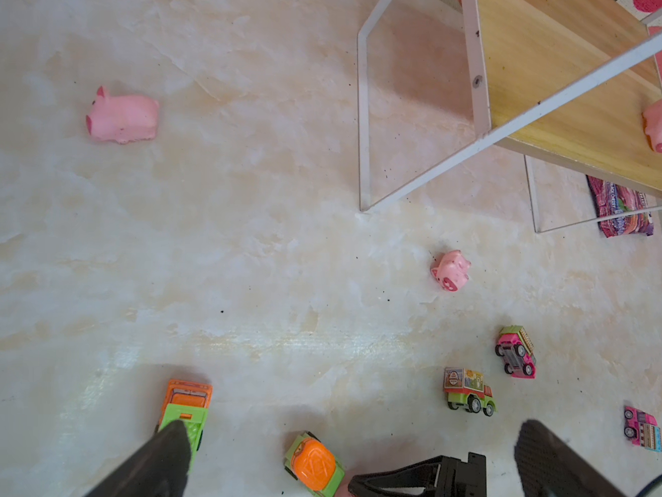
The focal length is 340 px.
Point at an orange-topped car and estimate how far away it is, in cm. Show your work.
Pixel: (313, 466)
Endpoints: (292, 445), (336, 489)
Apparent span = √((336 - 292)² + (489 - 445)²) = 62 px
Physical span ≈ 4.5 cm
Depth = focal length × physical span / apparent span = 340 × 4.5 / 62 = 24.7 cm
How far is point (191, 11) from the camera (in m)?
0.306
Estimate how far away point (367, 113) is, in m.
0.376
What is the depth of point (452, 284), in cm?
35.2
